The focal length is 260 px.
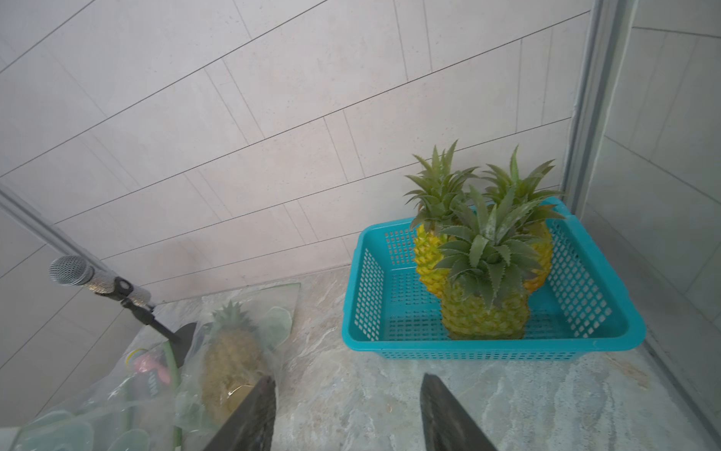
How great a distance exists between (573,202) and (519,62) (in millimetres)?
270

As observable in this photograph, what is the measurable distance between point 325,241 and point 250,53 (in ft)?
1.230

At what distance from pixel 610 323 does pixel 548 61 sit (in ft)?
1.124

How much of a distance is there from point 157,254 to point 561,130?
971 millimetres

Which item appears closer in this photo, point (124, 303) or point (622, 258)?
point (622, 258)

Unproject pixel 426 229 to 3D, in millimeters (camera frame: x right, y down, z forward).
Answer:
(101, 7, 406)

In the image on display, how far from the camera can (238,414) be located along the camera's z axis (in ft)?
0.227

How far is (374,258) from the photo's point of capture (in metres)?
0.558

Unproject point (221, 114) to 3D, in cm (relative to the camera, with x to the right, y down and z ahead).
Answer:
(-25.4, -18.5, 46.3)

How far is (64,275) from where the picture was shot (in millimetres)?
418

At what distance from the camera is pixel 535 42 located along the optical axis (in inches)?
15.35

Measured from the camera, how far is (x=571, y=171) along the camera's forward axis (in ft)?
1.585

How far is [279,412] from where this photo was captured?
436mm

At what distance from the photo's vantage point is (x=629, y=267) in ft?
1.392

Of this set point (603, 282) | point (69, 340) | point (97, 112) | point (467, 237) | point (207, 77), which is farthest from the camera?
point (69, 340)

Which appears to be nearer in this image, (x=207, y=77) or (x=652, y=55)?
(x=652, y=55)

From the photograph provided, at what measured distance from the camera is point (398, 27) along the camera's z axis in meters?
0.388

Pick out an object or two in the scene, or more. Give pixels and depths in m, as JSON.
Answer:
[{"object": "teal basket", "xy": [389, 306], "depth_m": 0.522}, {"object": "stand", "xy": [162, 329], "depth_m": 0.584}]
